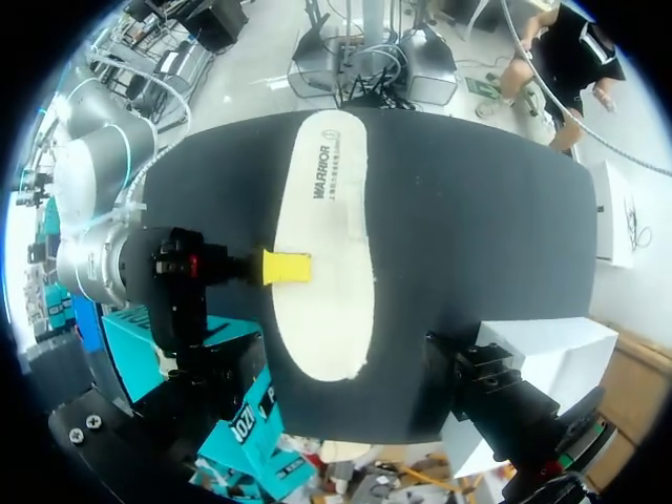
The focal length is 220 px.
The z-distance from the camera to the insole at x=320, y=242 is 17.7 cm.
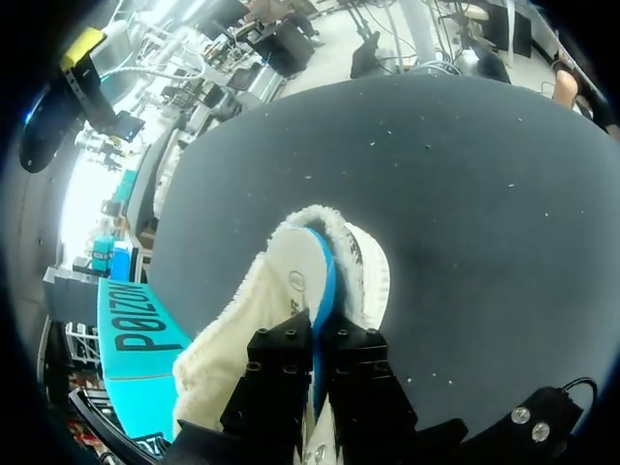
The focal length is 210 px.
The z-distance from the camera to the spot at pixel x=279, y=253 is 11.5 cm.
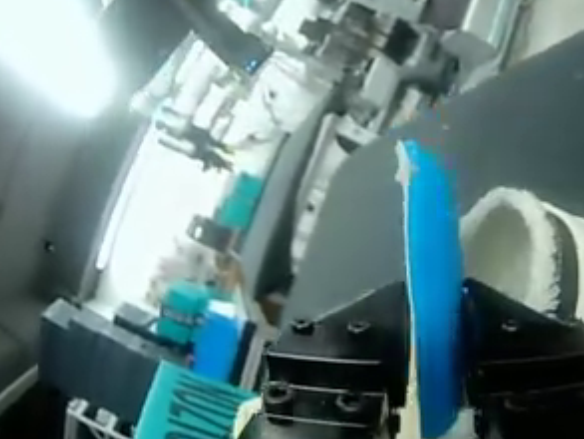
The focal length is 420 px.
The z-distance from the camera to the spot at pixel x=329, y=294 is 46.1 cm.
